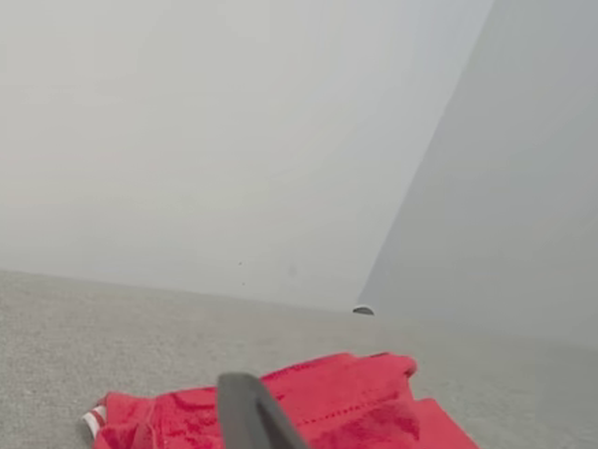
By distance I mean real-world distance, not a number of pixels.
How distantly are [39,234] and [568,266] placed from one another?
0.70m

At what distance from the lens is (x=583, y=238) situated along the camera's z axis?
1.00m

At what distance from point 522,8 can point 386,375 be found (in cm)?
64.5

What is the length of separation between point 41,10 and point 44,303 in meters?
0.30

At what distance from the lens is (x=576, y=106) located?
904 mm

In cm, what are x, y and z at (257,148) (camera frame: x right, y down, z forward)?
(-4.3, -7.8, 71.7)

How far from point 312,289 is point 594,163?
382 mm

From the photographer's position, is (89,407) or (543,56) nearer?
(89,407)

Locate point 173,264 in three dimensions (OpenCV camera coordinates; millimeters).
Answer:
(-134, 42, 730)

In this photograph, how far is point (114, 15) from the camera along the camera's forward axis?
23.38 inches

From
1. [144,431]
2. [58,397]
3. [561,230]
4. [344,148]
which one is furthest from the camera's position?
[561,230]

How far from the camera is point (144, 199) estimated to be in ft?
2.24

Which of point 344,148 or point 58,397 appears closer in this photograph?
point 58,397

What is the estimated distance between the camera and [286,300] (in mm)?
821

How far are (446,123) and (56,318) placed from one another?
1.869ft

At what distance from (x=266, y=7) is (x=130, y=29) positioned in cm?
12.8

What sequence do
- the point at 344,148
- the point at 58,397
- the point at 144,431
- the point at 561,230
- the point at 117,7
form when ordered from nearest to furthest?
the point at 144,431 → the point at 58,397 → the point at 117,7 → the point at 344,148 → the point at 561,230

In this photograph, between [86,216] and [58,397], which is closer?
[58,397]

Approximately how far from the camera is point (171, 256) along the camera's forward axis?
0.72 metres

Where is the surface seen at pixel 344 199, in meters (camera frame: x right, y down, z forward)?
(0.045, -0.027, 0.790)

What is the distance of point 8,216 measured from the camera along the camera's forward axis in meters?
0.62

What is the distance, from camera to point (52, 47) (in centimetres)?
58.1

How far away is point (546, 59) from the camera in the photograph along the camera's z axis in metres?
0.86
